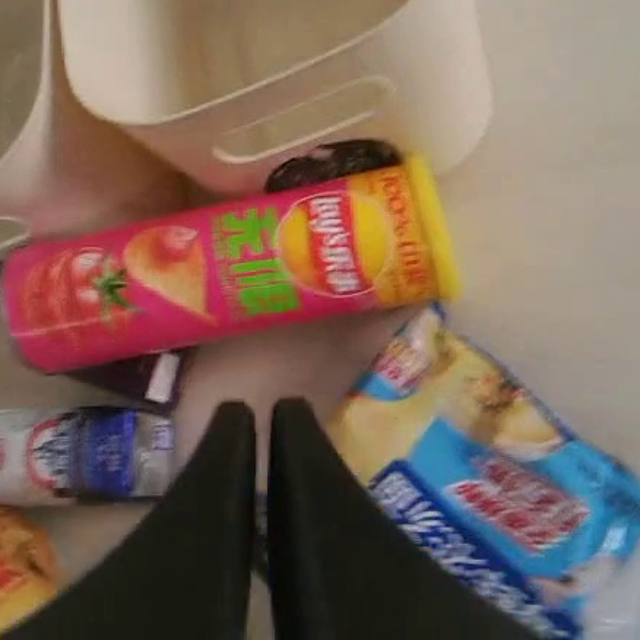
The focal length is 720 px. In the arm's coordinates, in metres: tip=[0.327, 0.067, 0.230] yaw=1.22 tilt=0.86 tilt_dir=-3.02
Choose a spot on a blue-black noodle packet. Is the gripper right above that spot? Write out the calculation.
Blue-black noodle packet: pixel (500, 494)
Spot straight below the gripper: (481, 510)
Error right in the picture ≈ 0.007 m
Error up in the picture ≈ 0.006 m
Picture right, in the arm's axes = (cos(yaw), sin(yaw)) = (cos(1.22), sin(1.22)) = (0.344, 0.939)
Picture up, in the arm's axes = (-sin(yaw), cos(yaw)) = (-0.939, 0.344)
Move = error right × picture right + error up × picture up = 0.007 × (0.344, 0.939) + 0.006 × (-0.939, 0.344) = (-0.003, 0.009) m
Target = tip + move = (0.327, 0.067) + (-0.003, 0.009) = (0.324, 0.076) m
Distance to move = √((-0.003)² + 0.009²) = 0.009 m
Lined up (within 0.02 m)? 0.009 < 0.02, so yes
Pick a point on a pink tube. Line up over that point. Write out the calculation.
Pink tube: pixel (225, 282)
Spot straight below the gripper: (481, 510)
Error right in the picture ≈ -0.094 m
Error up in the picture ≈ 0.093 m
Picture right, in the arm's axes = (cos(yaw), sin(yaw)) = (cos(1.22), sin(1.22)) = (0.344, 0.939)
Picture up, in the arm's axes = (-sin(yaw), cos(yaw)) = (-0.939, 0.344)
Move = error right × picture right + error up × picture up = -0.094 × (0.344, 0.939) + 0.093 × (-0.939, 0.344) = (-0.120, -0.056) m
Target = tip + move = (0.327, 0.067) + (-0.120, -0.056) = (0.207, 0.011) m
Distance to move = √((-0.120)² + (-0.056)²) = 0.132 m
Lined up already (within 0.02 m)? 0.132 ≥ 0.02, so no
